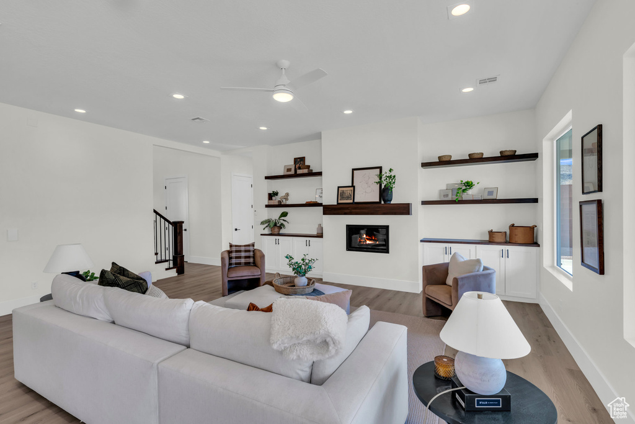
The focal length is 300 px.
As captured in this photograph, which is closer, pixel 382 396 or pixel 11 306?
pixel 382 396

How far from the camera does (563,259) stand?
3.40 metres

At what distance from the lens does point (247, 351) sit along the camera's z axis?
1.42m

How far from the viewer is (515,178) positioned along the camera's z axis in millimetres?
4641

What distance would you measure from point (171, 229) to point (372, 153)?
507 cm

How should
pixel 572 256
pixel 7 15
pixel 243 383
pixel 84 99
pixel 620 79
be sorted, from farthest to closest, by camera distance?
pixel 84 99 → pixel 572 256 → pixel 7 15 → pixel 620 79 → pixel 243 383

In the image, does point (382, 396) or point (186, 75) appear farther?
point (186, 75)

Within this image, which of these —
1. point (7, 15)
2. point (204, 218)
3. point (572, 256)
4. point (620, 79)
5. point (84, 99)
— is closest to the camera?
point (620, 79)

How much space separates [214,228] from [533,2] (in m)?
6.91

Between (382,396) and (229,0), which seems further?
(229,0)

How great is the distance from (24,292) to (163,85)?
11.5 feet

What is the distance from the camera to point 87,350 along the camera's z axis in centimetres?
174

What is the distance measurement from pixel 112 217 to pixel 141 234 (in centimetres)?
59

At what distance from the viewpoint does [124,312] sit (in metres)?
1.84

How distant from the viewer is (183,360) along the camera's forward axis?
4.82 ft

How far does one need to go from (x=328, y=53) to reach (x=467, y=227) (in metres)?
3.65

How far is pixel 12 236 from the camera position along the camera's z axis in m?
4.05

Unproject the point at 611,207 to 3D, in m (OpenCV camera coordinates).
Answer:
(1.91, -0.03, 1.97)

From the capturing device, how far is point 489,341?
119 centimetres

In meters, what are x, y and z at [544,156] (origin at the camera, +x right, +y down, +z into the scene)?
(2.88, -0.71, 3.86)

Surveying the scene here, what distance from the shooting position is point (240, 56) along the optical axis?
2.81 m

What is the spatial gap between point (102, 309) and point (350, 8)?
2.66 m

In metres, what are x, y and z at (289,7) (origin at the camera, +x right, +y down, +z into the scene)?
(-0.20, -1.46, 2.17)
